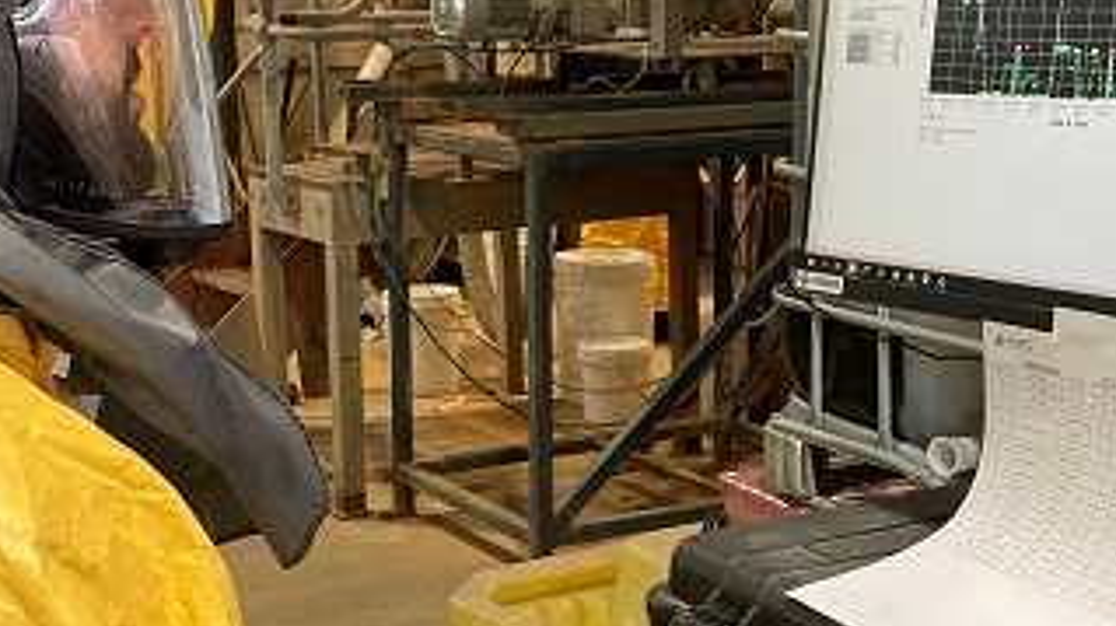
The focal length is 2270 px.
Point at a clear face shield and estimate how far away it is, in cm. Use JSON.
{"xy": [120, 78], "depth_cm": 157.7}
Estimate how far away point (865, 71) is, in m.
1.616
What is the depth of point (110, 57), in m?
1.565
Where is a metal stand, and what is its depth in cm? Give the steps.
Location: (544, 211)
Edges: (502, 529), (631, 96)
Span in pixels = √((631 - 502)² + (529 - 96)²) = 452 px
Physical span ≈ 81.6 cm
Distance = focal length · physical span / span in pixels = 2270 · 81.6 / 452 = 409.8 cm
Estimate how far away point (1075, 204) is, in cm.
146.9
